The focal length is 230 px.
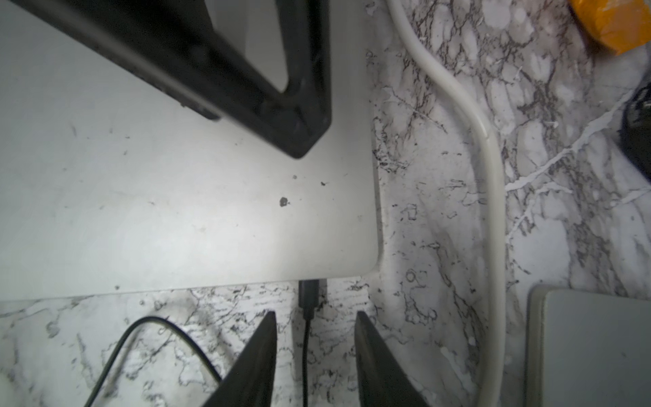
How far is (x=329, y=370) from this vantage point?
0.11 m

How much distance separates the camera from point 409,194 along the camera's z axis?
5.10 inches

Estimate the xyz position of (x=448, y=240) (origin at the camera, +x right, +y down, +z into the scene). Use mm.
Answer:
(74, 23, 129)

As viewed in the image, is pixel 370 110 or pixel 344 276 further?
pixel 370 110

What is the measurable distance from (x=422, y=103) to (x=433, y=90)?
0.43 inches

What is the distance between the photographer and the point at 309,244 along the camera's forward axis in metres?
0.11

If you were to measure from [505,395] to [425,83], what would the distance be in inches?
6.62

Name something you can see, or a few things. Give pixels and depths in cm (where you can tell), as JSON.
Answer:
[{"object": "thin black charger cable", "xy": [305, 352]}, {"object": "flat silver laptop", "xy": [176, 211], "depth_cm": 10.1}]

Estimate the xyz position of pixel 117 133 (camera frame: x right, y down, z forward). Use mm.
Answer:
(-89, -27, 101)

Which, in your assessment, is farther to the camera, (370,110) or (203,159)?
(370,110)

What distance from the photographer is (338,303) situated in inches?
4.65

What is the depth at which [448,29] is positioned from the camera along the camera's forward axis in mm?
144

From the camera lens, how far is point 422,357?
12.2 centimetres

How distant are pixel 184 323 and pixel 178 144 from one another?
78 mm

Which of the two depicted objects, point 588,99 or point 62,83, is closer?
point 62,83

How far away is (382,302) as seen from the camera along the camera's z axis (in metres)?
0.12

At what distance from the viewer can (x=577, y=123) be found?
148 mm

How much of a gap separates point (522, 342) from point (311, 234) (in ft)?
0.43
